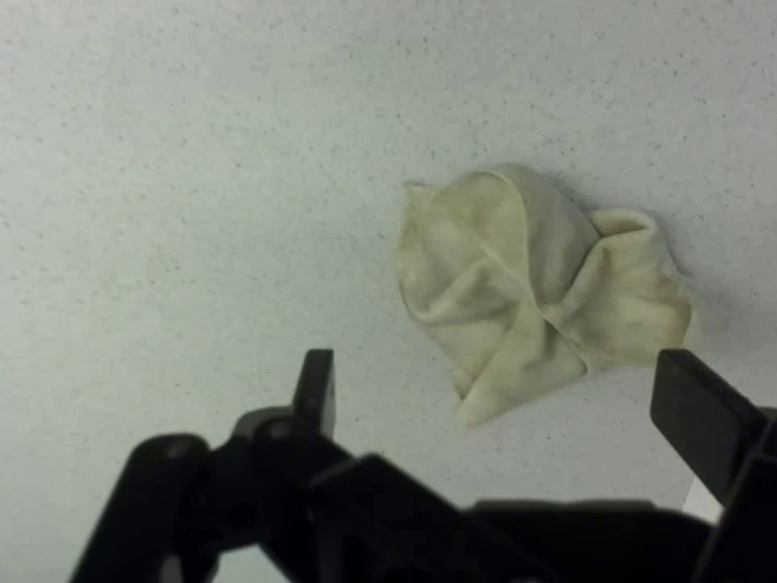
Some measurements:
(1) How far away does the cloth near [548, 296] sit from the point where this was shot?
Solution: 331 millimetres, roughly.
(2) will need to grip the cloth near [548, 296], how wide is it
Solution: Roughly 154 millimetres.
